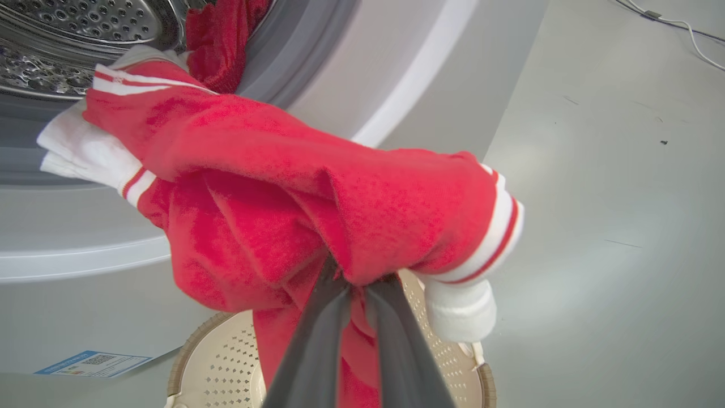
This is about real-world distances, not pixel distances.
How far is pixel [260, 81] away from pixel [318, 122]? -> 55 mm.
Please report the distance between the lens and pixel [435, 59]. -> 212 mm.
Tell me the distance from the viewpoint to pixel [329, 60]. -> 198 mm.
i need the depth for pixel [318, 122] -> 232 mm.
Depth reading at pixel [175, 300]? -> 301 mm.
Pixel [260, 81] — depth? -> 193 mm.
